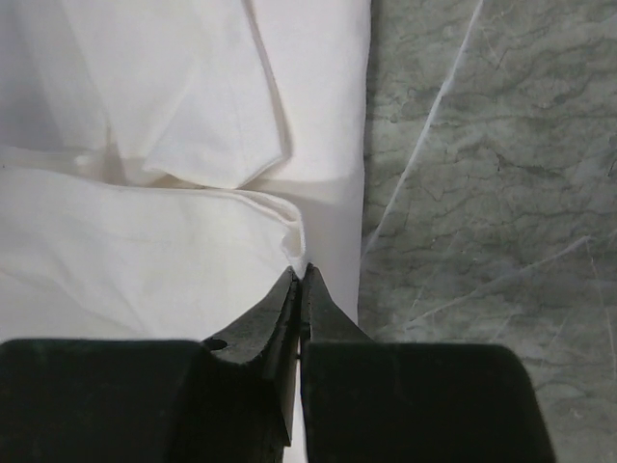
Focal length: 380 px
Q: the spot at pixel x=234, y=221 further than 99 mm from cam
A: yes
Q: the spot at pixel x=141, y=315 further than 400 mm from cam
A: no
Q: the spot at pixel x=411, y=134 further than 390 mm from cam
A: no
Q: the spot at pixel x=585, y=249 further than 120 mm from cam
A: yes
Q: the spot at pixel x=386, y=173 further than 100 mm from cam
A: yes
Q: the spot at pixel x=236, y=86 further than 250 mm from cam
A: no
